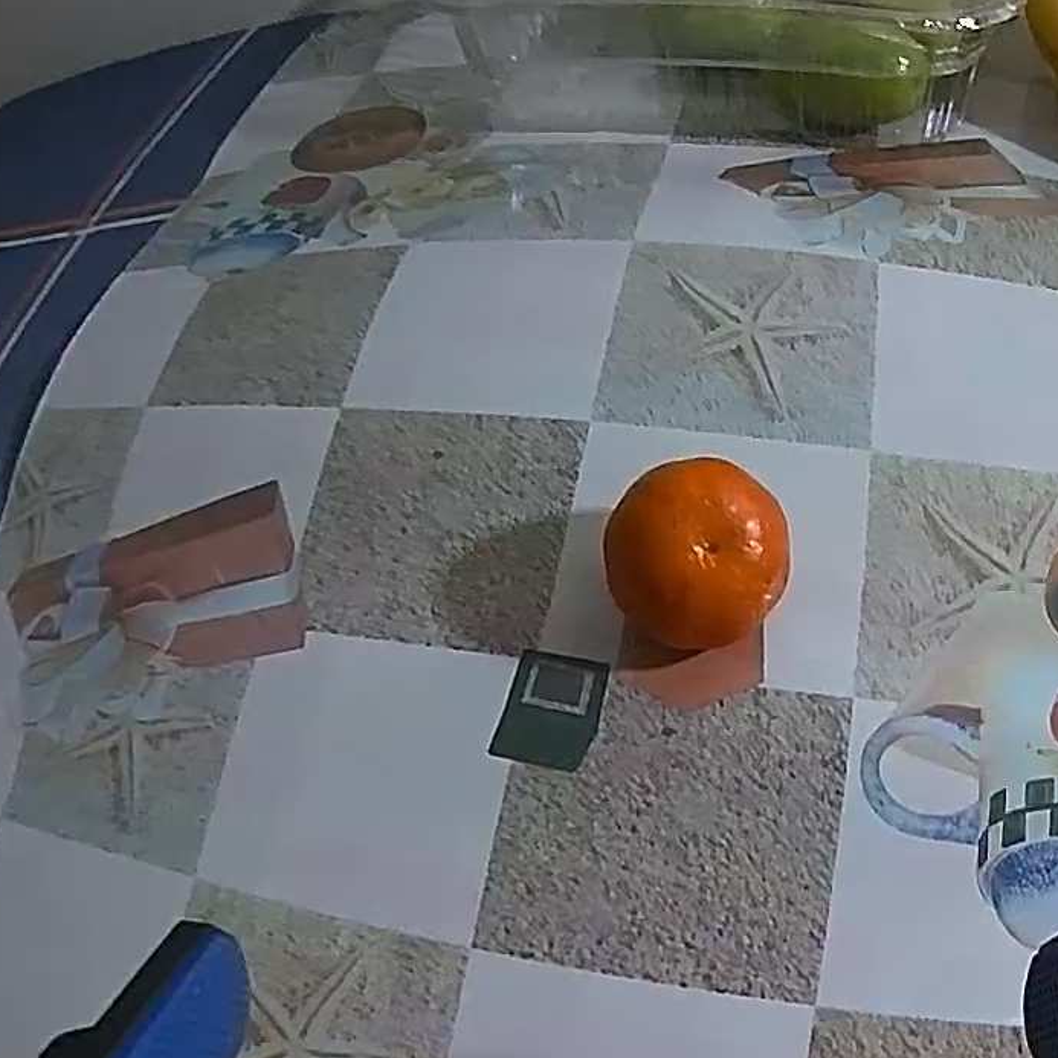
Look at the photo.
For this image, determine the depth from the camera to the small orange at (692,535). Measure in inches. Its depth is about 6.8 in.
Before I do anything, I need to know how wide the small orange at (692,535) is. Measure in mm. Approximately 36 mm.
